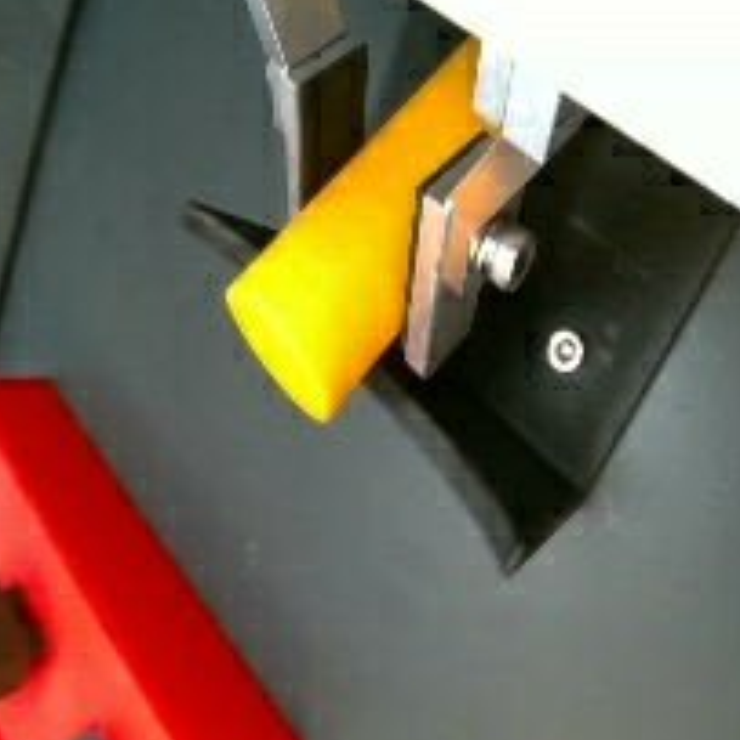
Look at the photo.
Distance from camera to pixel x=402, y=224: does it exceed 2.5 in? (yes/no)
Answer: Yes
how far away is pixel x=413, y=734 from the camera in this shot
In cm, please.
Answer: 21.1 cm
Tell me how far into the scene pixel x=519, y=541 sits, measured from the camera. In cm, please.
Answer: 12.1 cm
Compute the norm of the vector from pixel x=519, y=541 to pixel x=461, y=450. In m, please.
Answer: 0.026 m
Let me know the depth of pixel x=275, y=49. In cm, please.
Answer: 13.7 cm
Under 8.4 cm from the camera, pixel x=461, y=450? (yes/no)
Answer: No
